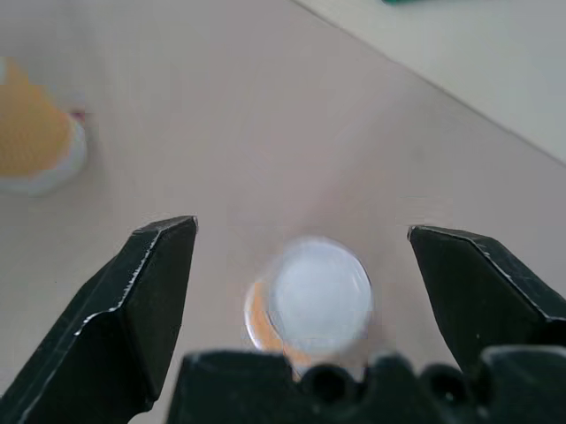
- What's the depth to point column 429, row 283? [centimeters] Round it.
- Maybe 9 cm.
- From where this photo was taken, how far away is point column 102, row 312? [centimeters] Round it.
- I'd say 6 cm.
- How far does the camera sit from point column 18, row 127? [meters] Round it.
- It's roughly 0.21 m from the lens.
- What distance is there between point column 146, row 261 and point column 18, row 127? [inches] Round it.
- Estimated: 8 in.
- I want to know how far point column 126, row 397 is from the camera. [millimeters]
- It's 63 mm away.
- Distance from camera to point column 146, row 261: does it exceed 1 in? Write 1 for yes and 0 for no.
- 1
